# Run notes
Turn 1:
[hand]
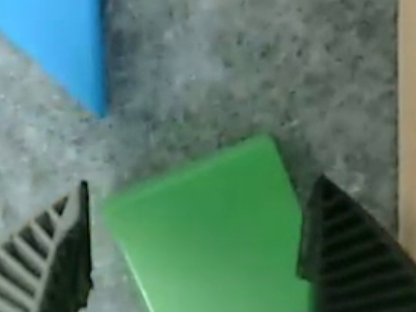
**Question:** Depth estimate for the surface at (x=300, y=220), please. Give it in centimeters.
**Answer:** Roughly 12.4 cm

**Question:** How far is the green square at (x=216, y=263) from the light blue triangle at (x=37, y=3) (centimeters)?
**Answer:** Roughly 5.5 cm

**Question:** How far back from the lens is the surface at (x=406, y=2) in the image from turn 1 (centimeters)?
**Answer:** Roughly 11.5 cm

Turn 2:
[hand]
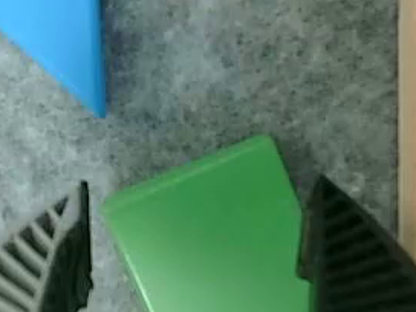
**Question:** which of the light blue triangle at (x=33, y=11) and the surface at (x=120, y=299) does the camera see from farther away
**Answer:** The surface at (x=120, y=299)

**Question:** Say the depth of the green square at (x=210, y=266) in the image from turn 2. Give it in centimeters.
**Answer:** Roughly 12.6 cm

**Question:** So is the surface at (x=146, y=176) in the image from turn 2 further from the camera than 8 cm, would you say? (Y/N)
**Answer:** Y

